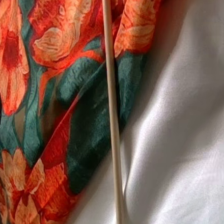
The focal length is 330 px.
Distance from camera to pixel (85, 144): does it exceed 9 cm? Yes.
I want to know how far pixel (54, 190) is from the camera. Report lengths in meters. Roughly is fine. 0.19
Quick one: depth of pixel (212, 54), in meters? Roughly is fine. 0.12
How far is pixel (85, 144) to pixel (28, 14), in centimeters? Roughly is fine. 10
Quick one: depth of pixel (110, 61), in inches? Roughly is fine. 6
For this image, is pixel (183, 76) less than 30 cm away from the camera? Yes.
